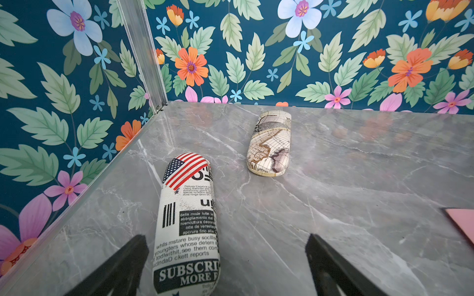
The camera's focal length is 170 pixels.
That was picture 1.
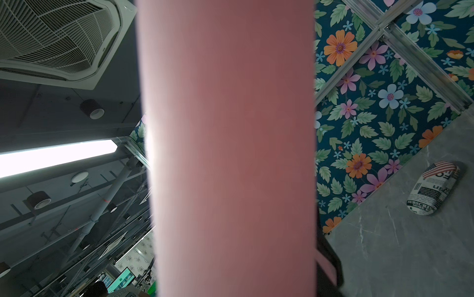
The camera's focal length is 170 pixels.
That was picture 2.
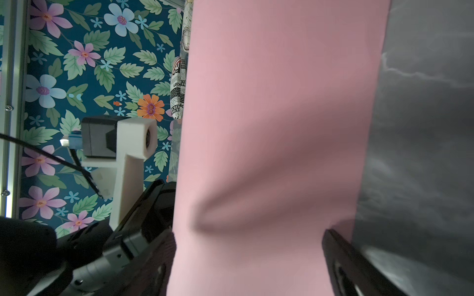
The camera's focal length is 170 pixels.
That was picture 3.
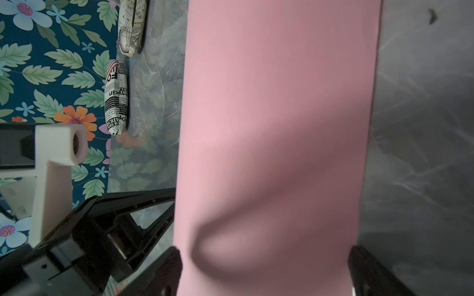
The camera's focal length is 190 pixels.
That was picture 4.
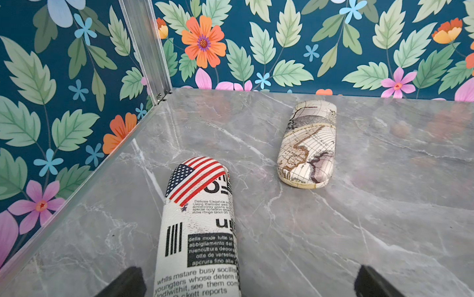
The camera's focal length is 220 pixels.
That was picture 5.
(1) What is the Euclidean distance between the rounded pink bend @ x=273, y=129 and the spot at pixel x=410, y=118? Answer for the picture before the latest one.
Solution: About 2.3in.
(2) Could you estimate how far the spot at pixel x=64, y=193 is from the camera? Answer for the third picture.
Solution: About 20.8in.
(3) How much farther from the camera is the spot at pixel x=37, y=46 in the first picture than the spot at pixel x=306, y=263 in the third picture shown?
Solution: 5.1in.
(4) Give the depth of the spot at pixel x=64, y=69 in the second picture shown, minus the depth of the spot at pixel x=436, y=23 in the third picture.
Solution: 57.1in.
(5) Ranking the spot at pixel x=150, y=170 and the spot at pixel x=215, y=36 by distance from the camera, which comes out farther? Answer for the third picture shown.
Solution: The spot at pixel x=150, y=170.
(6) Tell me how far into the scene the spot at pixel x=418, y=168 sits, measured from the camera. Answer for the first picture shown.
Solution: About 10.2in.
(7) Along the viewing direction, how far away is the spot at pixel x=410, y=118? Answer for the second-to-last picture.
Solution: About 3.0in.
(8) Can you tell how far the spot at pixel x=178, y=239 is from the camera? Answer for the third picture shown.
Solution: About 4.3in.
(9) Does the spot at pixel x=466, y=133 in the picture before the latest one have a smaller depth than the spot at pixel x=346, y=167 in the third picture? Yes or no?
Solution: Yes.
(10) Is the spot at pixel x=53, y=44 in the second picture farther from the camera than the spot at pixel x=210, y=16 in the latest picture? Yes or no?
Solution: Yes.
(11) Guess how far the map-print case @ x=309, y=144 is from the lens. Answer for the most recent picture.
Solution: About 9.2in.
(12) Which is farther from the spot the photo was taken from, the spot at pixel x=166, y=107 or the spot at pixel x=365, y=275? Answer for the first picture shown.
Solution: The spot at pixel x=166, y=107.
